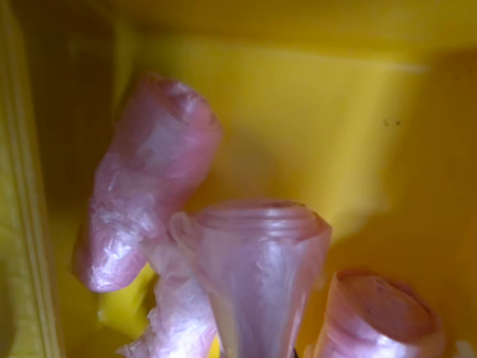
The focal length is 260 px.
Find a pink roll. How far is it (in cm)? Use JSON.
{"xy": [155, 163], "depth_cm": 9.8}
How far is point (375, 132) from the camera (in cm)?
10.0
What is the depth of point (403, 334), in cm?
8.6
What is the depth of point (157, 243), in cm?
10.4
